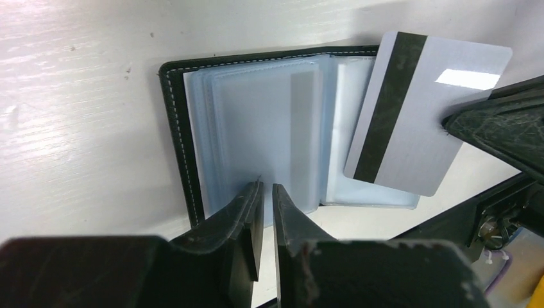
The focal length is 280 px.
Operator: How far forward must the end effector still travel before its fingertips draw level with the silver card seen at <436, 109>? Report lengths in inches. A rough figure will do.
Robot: Roughly 1 inch.
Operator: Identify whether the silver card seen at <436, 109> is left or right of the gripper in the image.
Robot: Pretty sure it's right.
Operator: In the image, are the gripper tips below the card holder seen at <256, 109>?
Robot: Yes.
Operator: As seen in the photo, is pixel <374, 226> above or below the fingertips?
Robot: Pixel <374, 226> appears below the fingertips in the photo.
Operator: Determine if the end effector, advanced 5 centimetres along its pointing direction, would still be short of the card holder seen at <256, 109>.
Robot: no
